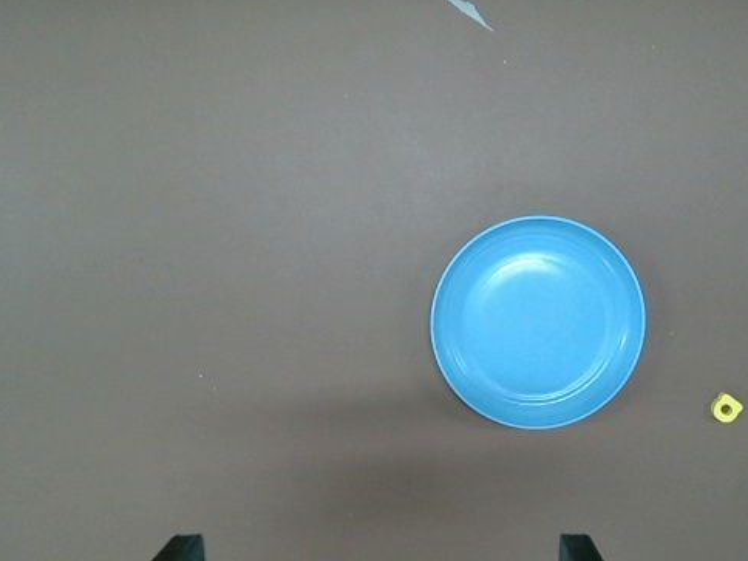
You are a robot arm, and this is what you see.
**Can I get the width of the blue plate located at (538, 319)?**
19.6cm

